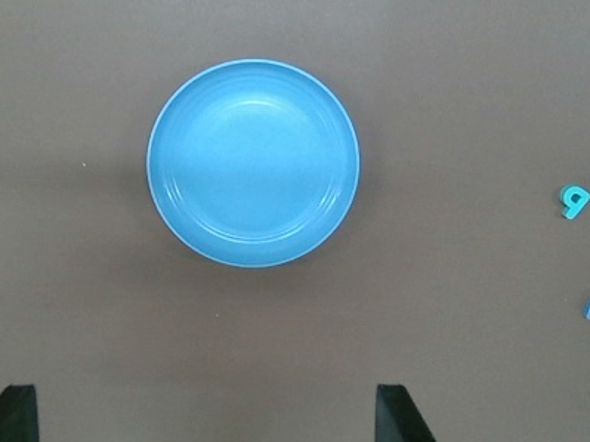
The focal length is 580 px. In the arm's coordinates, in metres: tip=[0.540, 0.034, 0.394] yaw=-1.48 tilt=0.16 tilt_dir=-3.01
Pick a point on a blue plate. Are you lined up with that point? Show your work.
Blue plate: at (255, 160)
Spot straight below the gripper: (230, 144)
Offset right in the picture ~ 0.024 m
Offset up in the picture ~ -0.015 m
Picture right, in the arm's axes = (cos(yaw), sin(yaw)) = (cos(-1.48), sin(-1.48)) = (0.091, -0.996)
Picture up, in the arm's axes = (-sin(yaw), cos(yaw)) = (0.996, 0.091)
Move = offset right * picture right + offset up * picture up = 0.024 * (0.091, -0.996) + (-0.015) * (0.996, 0.091) = (-0.013, -0.025) m
New position = tip + move = (0.540, 0.034) + (-0.013, -0.025) = (0.527, 0.009) m
Distance to move = sqrt((-0.013)**2 + (-0.025)**2) = 0.028 m
Lined up (within 0.02 m)? 0.028 >= 0.02, so no
